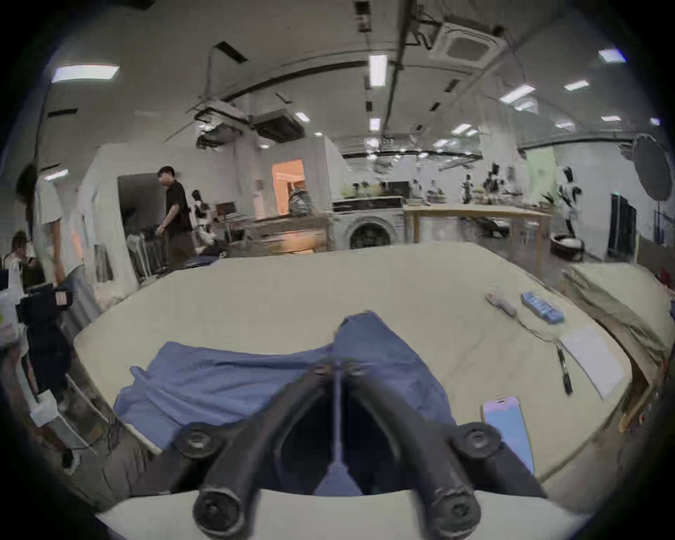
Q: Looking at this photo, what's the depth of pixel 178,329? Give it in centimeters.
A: 49.7 cm
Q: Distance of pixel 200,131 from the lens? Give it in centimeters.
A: 412.3 cm
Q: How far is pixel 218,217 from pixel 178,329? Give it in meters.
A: 5.664 m
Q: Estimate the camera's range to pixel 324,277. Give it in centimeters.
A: 80.7 cm
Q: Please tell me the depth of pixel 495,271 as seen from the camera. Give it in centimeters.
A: 64.6 cm
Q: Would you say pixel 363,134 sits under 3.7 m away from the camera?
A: no
